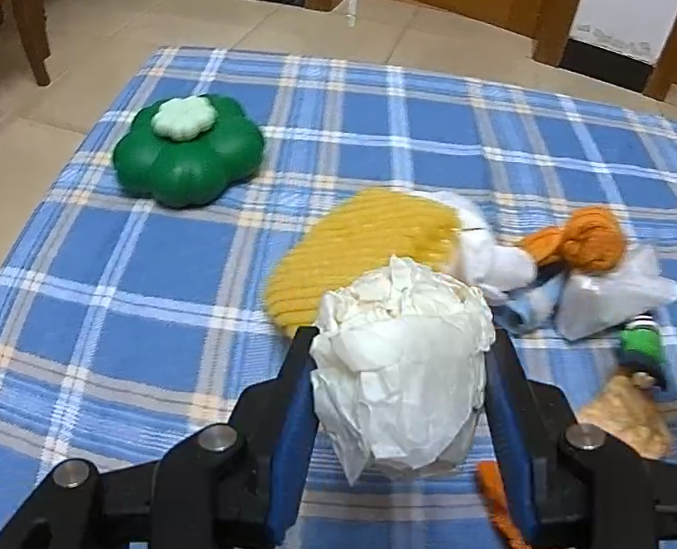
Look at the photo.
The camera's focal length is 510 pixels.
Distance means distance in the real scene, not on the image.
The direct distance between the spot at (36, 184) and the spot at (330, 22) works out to 45.8 in.
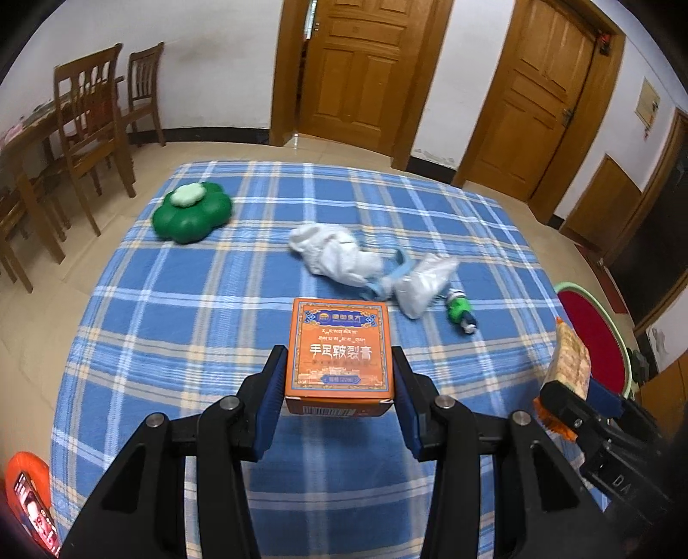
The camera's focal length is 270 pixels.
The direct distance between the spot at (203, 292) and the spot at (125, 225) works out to 51.0 in.
